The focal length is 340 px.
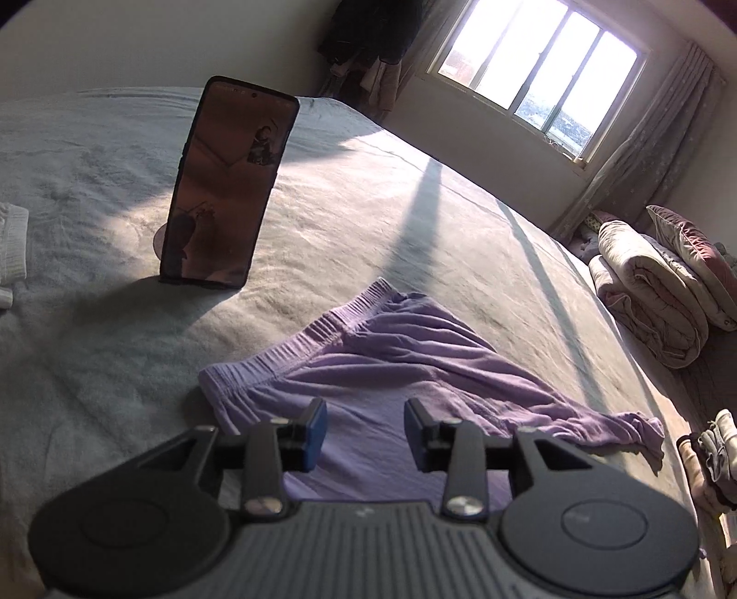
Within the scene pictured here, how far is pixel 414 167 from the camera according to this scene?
1013 mm

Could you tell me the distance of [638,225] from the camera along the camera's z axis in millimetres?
1861

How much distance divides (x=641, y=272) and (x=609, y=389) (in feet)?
2.205

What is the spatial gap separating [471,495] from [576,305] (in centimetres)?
85.3

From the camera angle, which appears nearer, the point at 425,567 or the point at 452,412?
the point at 425,567

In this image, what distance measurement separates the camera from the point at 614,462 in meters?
0.330

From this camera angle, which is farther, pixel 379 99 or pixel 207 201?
pixel 379 99

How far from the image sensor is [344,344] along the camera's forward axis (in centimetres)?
26.2

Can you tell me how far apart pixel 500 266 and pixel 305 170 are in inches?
16.34

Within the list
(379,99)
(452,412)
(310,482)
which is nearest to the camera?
(310,482)

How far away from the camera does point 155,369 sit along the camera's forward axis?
183mm

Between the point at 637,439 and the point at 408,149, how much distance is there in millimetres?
1339

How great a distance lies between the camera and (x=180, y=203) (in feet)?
0.722

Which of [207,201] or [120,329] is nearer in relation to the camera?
[120,329]

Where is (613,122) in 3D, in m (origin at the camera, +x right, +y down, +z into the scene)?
(1.838, -1.481, 1.693)

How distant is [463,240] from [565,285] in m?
0.425

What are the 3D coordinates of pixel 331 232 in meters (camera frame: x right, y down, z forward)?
(-0.039, -0.112, 0.409)

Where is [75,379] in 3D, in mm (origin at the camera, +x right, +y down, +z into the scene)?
(-166, 32, 145)

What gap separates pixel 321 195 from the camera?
0.492 meters

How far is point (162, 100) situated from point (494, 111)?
231.0 cm

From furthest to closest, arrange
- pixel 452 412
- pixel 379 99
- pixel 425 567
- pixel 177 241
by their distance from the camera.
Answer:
pixel 379 99 → pixel 452 412 → pixel 177 241 → pixel 425 567

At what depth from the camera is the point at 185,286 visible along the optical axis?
247 mm

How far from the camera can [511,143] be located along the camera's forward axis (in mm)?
2111
